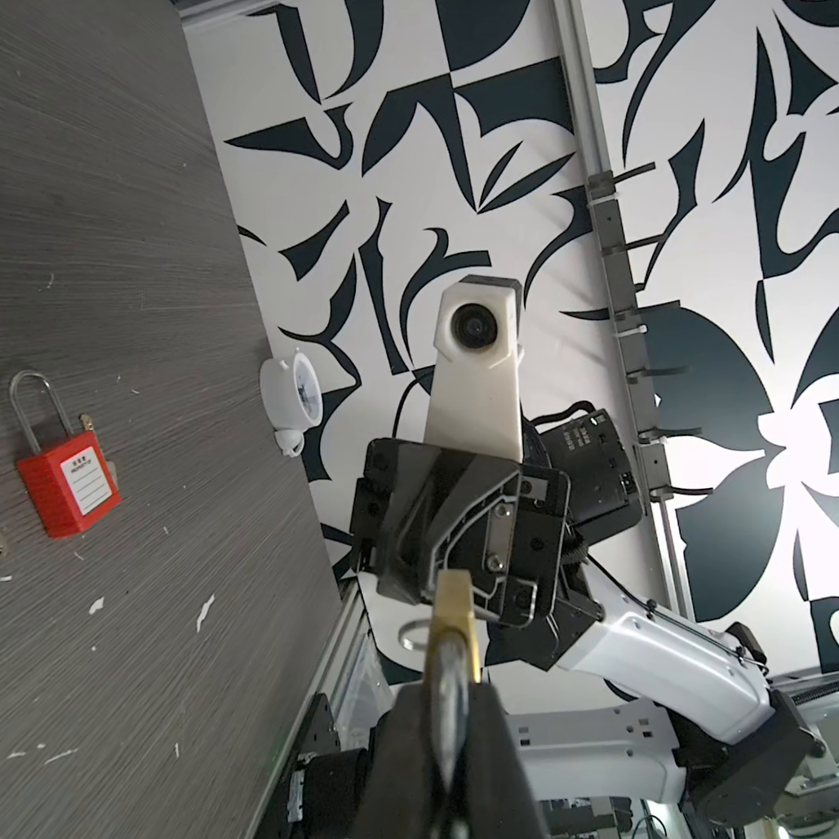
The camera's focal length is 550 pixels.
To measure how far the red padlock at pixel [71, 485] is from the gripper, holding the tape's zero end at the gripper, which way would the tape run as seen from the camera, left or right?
left
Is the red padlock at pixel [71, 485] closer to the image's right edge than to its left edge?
no
